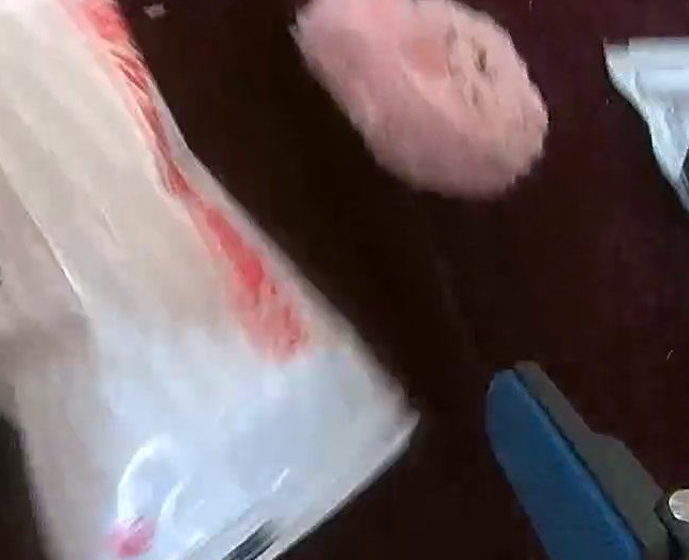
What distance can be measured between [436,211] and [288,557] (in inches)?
3.15

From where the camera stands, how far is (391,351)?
0.14 metres

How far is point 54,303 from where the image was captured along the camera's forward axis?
0.09m

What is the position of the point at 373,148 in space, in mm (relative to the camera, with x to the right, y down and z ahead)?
(6, -25, 126)

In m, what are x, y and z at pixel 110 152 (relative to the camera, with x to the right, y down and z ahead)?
(-0.036, -0.019, 0.095)

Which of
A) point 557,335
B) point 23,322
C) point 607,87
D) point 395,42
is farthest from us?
point 607,87

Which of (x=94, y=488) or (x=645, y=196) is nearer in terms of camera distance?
(x=94, y=488)

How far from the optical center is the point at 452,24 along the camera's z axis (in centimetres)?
12.2

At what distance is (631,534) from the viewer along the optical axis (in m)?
0.08

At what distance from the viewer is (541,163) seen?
0.16m

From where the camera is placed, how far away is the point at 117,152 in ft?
0.32

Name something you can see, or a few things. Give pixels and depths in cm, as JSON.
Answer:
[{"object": "white soft pack", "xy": [87, 283], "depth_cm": 9.0}]

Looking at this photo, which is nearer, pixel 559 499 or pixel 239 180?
pixel 559 499

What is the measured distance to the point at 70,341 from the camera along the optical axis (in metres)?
0.09

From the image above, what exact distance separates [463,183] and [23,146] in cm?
8.3

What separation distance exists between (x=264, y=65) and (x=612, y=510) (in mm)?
114

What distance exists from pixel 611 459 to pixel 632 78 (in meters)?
0.13

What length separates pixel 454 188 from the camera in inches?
5.15
